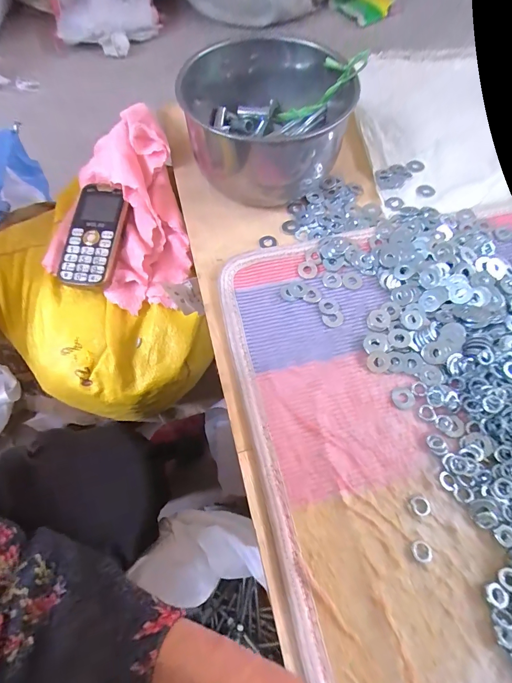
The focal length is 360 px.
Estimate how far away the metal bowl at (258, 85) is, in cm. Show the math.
Endpoints: (175, 96), (360, 96)
Physical size ≈ 19.9 cm
Size in pixels = 360 − 175 = 185 px
Depth = focal length × physical size / size in pixels = 360 × 19.9 / 185 = 38.7 cm
